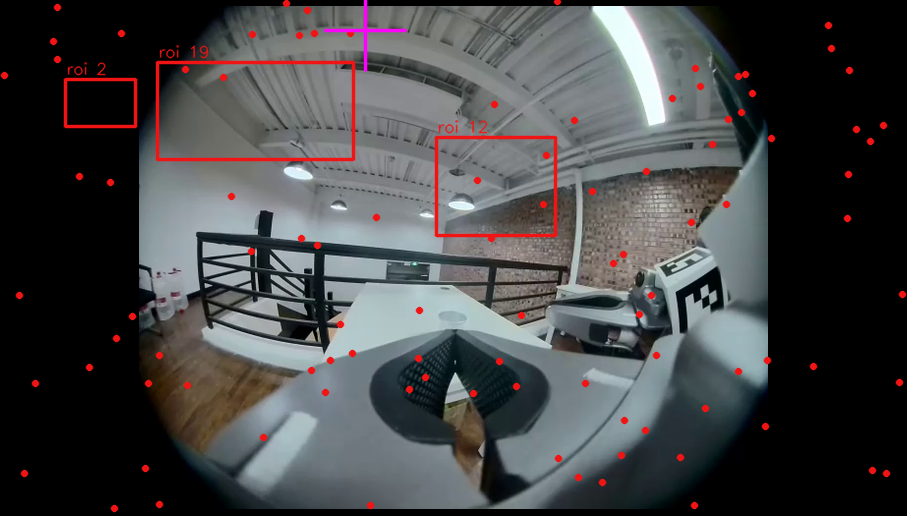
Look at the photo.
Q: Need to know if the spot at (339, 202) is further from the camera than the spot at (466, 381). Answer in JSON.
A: {"answer": true}
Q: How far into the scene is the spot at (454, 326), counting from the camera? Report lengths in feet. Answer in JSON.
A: {"answer_ft": 1.1}
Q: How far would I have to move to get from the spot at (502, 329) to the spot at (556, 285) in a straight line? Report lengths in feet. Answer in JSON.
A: {"answer_ft": 7.9}
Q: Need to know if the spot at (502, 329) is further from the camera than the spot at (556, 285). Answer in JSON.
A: {"answer": false}
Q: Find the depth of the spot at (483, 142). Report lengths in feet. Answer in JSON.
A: {"answer_ft": 5.9}
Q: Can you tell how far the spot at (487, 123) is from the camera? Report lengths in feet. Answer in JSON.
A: {"answer_ft": 5.7}
